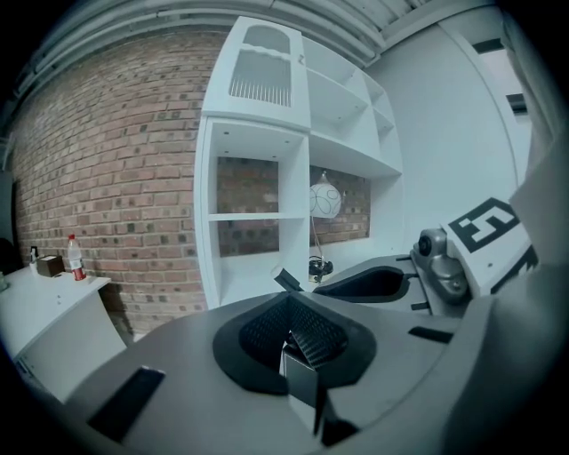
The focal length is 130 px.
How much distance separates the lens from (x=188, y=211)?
50.4cm

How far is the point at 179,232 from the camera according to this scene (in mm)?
495

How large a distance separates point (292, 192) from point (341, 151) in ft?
0.88

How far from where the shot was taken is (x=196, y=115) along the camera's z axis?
45.6 centimetres

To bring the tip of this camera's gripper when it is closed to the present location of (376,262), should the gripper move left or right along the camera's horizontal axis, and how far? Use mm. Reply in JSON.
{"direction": "right", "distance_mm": 92}

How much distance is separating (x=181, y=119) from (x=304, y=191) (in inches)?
26.43

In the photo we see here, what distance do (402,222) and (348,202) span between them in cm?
36.5

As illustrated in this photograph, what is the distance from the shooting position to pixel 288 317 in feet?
0.31

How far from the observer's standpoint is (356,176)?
87.4cm

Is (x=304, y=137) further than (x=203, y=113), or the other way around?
(x=304, y=137)

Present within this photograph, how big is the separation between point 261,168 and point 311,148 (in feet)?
0.85

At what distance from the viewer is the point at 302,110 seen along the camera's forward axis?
32.6 cm

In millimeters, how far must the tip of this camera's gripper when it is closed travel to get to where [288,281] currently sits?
16

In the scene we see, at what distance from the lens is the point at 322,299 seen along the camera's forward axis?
3.55 inches

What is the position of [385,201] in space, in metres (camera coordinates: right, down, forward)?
(0.653, -0.157, 0.760)

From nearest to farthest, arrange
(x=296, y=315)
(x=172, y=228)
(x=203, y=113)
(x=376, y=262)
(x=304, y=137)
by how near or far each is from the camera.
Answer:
(x=296, y=315) → (x=376, y=262) → (x=203, y=113) → (x=304, y=137) → (x=172, y=228)

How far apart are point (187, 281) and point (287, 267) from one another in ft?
1.57

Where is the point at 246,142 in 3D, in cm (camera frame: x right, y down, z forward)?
(-12.5, -26.4, 38.0)

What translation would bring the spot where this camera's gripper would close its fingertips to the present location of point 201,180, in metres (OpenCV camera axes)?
(-0.199, -0.153, 0.156)

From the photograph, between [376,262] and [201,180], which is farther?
[201,180]

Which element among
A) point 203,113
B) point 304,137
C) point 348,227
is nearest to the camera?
point 203,113

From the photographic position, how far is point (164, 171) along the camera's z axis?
0.44m

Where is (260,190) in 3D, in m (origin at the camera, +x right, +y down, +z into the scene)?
(-0.123, -0.164, 0.620)

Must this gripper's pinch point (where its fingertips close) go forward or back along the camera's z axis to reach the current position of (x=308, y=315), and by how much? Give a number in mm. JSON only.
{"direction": "back", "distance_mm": 34}

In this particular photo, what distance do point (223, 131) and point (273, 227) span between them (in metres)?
0.47

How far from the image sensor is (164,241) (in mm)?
469

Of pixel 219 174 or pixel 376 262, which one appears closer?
pixel 376 262
